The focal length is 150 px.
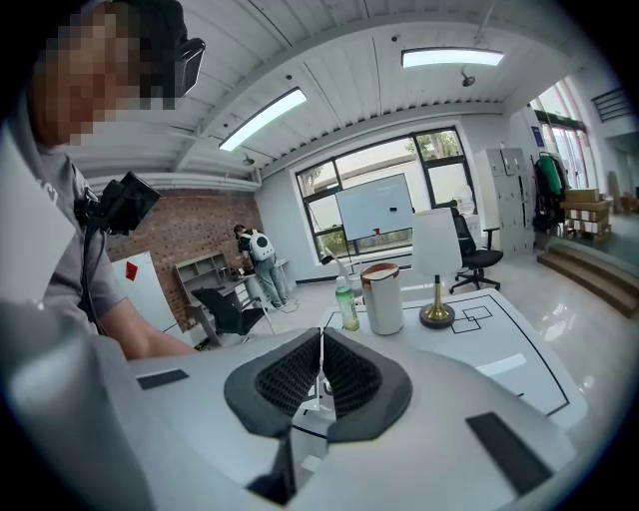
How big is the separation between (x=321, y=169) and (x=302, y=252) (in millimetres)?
1903

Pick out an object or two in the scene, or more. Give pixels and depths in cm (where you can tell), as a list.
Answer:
- brick wall (190, 240): 197.0 cm
- white worktop (499, 324)

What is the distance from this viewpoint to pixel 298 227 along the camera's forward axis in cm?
332.1

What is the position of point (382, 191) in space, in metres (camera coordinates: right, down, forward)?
(0.972, -0.983, 2.206)

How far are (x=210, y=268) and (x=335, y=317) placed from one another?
2.458 meters

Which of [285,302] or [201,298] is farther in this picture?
[285,302]

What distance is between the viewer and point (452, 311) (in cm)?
40.7

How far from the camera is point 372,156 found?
2657mm

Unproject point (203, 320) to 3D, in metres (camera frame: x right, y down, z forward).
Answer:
(-1.654, 0.950, 1.694)

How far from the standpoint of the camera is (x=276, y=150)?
2.540m

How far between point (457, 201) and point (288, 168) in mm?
3291

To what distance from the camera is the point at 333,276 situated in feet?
10.913

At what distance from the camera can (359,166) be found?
110.15 inches

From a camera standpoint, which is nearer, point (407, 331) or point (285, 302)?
point (407, 331)

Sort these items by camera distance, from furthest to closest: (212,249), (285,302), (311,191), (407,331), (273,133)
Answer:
(311,191) > (285,302) > (212,249) > (273,133) > (407,331)

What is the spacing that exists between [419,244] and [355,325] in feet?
1.183

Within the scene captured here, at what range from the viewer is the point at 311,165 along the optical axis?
3055 millimetres

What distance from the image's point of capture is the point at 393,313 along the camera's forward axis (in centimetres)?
44.1
